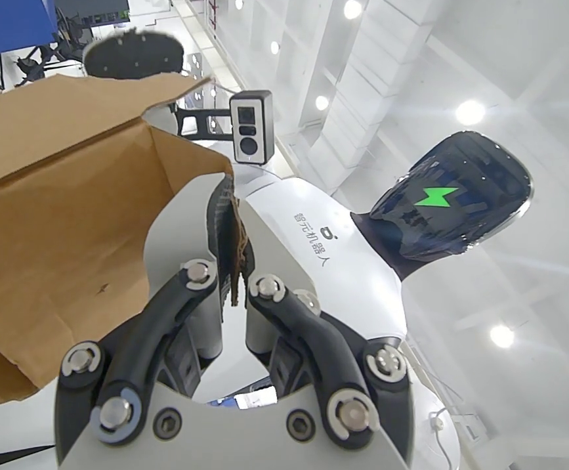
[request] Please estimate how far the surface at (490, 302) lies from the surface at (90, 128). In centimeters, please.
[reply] 537.8 cm
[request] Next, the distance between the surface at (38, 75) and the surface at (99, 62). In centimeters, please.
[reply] 350.2 cm
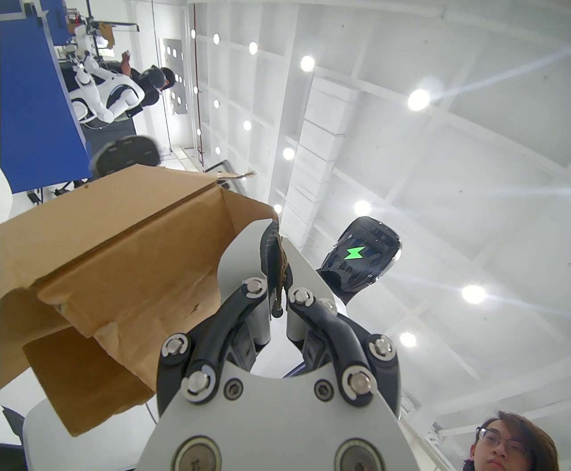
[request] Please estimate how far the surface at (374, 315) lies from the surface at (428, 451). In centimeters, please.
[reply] 295.4 cm
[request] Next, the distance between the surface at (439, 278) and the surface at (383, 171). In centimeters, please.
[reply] 250.8 cm
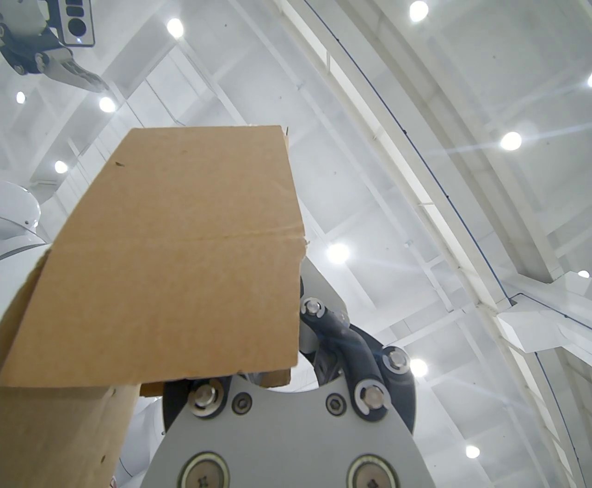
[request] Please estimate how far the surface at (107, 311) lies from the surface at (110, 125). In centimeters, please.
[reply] 648.2 cm
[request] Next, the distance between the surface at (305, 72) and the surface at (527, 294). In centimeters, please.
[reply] 567.2 cm
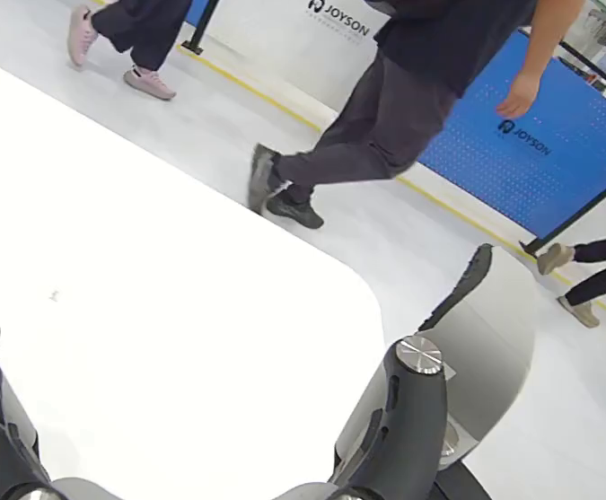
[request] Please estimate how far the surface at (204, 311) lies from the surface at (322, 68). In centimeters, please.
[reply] 275.2 cm
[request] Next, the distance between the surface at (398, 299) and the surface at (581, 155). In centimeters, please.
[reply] 199.6 cm
